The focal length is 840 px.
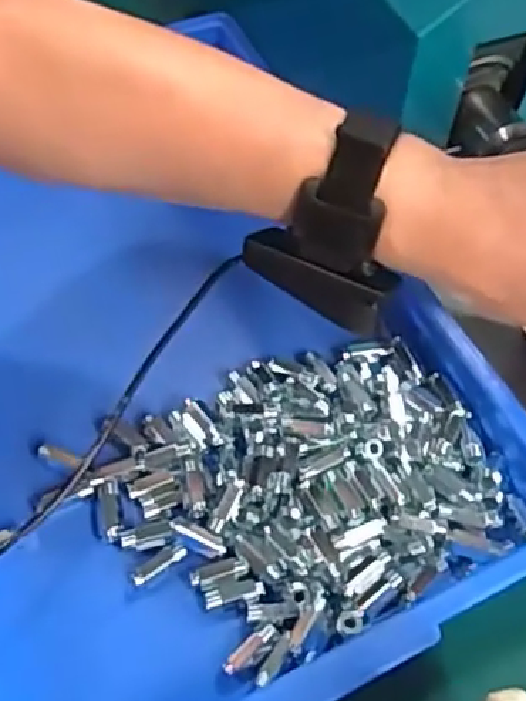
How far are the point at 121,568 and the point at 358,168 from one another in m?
0.22

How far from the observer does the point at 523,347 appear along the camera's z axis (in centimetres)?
45.3

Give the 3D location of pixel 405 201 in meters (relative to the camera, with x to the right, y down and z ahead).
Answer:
(0.057, -0.059, 0.328)

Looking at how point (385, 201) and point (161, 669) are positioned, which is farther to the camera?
point (161, 669)

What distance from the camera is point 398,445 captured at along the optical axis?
42.2 cm

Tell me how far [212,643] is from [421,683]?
0.10 meters

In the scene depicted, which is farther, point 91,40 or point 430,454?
point 430,454

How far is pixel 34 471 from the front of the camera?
0.43 meters

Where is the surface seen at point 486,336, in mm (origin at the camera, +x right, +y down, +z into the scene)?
(126, -8, 461)

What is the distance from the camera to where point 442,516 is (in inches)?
16.14

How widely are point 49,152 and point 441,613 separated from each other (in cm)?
25.6

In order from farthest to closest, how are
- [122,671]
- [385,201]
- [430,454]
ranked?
[430,454], [122,671], [385,201]

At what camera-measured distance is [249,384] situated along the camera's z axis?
0.46 metres

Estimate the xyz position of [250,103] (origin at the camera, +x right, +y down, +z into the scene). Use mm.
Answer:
(-4, -101, 343)

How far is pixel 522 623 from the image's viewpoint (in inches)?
15.74

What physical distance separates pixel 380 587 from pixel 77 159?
0.23 meters

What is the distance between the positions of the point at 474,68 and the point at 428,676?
31.1cm

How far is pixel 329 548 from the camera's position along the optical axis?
15.75 inches

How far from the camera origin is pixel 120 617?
1.294 ft

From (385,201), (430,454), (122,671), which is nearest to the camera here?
(385,201)

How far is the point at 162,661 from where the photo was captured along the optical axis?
0.39 meters

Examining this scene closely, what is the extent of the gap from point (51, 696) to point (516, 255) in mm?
272
